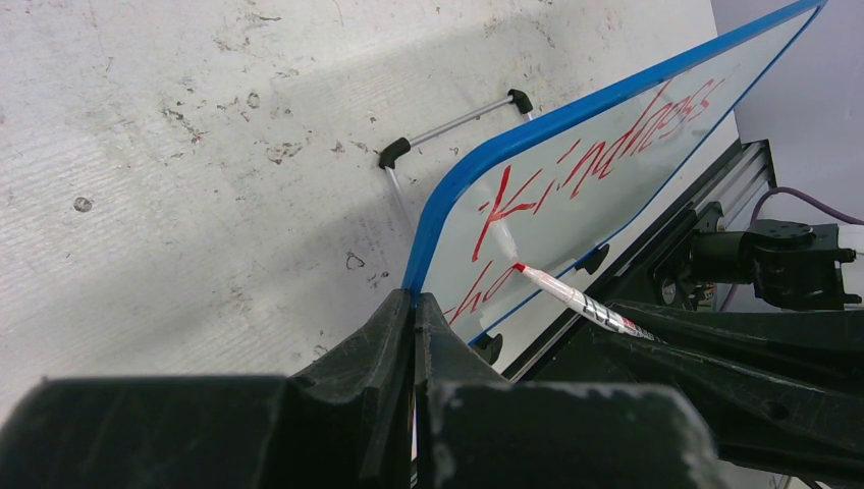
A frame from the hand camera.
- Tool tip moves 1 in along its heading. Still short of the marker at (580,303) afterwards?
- yep
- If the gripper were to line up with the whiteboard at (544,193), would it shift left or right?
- right
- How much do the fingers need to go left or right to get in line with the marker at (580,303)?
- 8.2 cm to the right
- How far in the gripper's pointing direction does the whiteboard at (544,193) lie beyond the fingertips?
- around 3.5 cm
